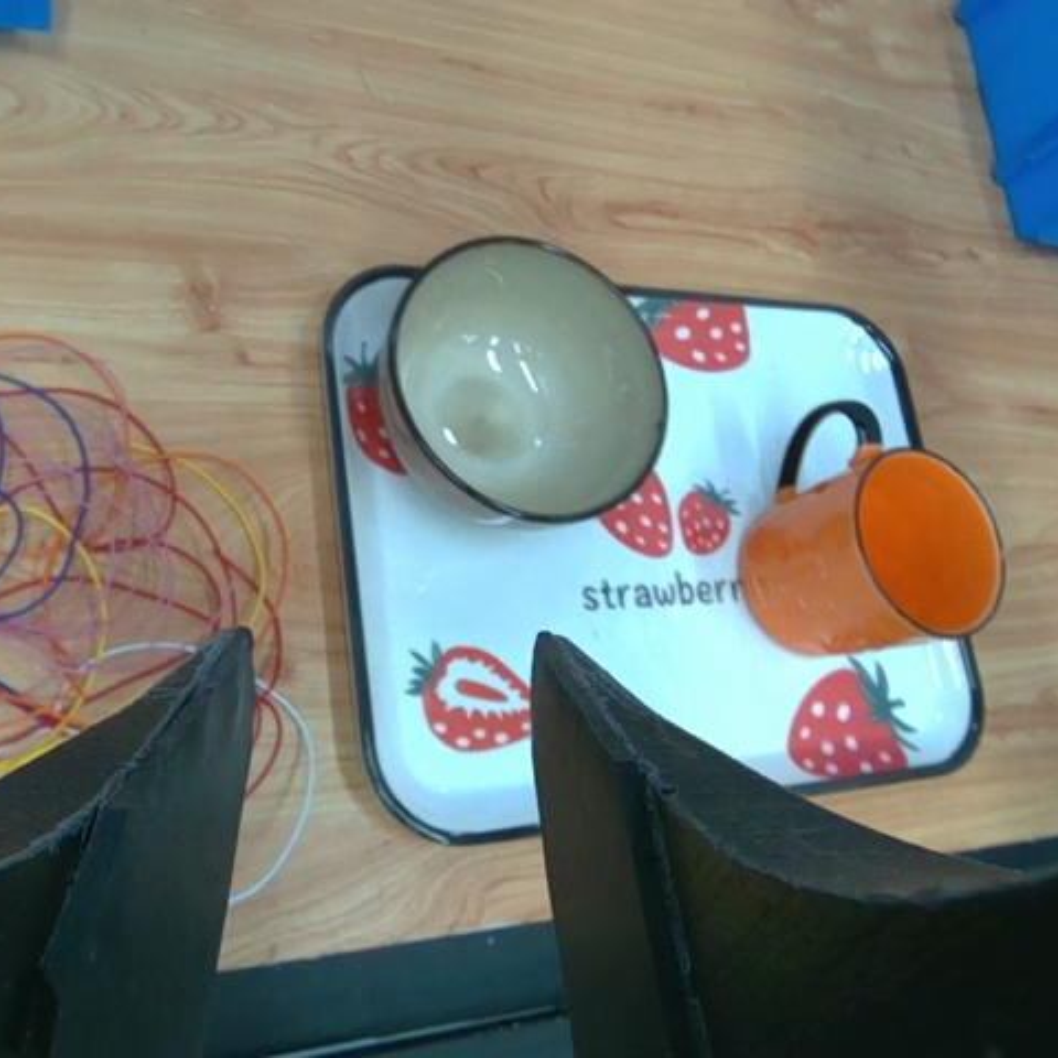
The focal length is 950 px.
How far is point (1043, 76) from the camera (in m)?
0.638
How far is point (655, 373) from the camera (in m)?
0.425
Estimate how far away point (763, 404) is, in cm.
53.1
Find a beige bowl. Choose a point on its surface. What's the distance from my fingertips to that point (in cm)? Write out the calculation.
Where the fingertips would meet: pixel (391, 655), depth ≈ 14.9 cm
Beige bowl: pixel (523, 369), depth ≈ 45.3 cm
Ahead = object depth - fingertip depth = 45.3 - 14.9 = 30.4 cm
Right of the fingertips ≈ 6.0 cm
Down from the fingertips ≈ -9.9 cm
Total distance = √(ahead² + right² + down²) = √(30.4² + 6.0² + (-9.9)²) = 32.5 cm
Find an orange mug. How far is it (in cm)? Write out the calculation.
Pixel: (823, 589)
Edges: (829, 653), (929, 452)
Span in pixels = √((929 - 829)² + (653 - 452)²) = 225 px
True span ≈ 10.6 cm
Distance from the camera = focal length · true span / span in pixels = 950 · 10.6 / 225 = 44.8 cm
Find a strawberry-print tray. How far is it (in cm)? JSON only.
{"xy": [620, 583], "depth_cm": 46.9}
